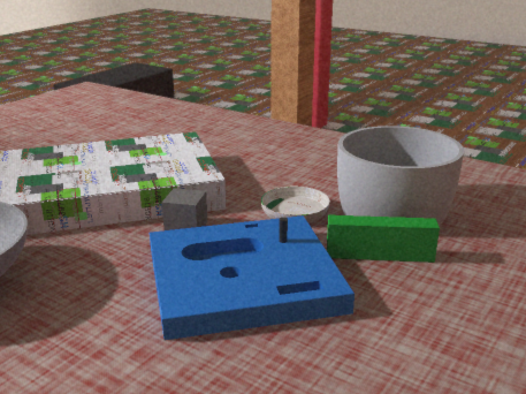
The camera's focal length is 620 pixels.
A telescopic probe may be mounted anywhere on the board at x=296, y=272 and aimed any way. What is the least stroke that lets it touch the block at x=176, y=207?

0.6 inches

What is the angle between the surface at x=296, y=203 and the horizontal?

0°

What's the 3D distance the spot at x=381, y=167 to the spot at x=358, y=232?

2.7 inches

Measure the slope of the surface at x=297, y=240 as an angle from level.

0°

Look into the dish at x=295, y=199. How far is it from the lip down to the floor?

0.4 inches

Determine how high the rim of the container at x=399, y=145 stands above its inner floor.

2.7 inches

